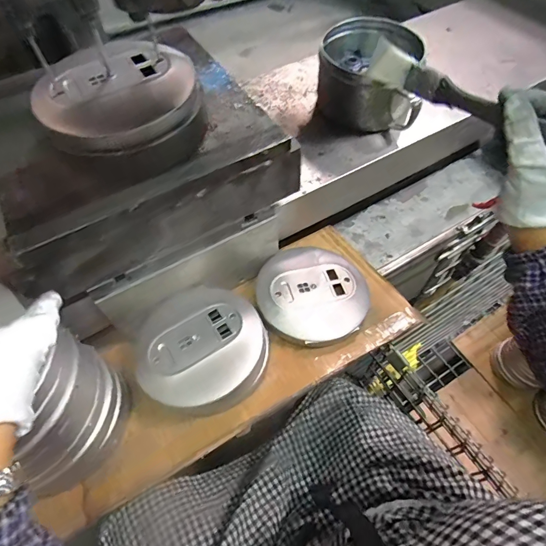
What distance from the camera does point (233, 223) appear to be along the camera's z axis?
41.1 cm

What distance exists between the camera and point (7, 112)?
0.38 metres

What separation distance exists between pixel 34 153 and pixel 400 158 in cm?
50.6

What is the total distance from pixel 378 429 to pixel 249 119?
486 mm

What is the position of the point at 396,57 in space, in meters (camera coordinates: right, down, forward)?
(0.113, -0.197, 0.344)

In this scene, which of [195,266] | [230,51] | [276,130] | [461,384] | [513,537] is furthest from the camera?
[461,384]

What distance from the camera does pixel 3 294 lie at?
0.906 ft

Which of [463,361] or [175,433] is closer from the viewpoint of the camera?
[175,433]

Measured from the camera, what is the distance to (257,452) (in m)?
0.65

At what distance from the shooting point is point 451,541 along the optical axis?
24.9cm

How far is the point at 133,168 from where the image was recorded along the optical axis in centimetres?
33.4

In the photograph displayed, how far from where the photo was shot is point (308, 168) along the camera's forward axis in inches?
18.93

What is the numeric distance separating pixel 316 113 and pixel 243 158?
24.7 centimetres

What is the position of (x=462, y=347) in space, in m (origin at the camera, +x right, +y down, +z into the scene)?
(0.547, 0.214, 1.095)

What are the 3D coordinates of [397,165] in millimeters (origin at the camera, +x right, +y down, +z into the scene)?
(205, -176, 623)

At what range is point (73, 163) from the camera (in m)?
0.34

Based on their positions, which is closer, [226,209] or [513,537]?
[513,537]

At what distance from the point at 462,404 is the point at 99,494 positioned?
934 mm

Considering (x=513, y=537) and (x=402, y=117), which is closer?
(x=513, y=537)

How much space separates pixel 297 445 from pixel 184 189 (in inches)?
18.39

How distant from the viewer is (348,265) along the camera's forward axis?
0.49 metres

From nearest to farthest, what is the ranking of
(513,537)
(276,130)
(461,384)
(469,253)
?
(513,537), (276,130), (469,253), (461,384)

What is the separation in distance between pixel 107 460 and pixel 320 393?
397mm
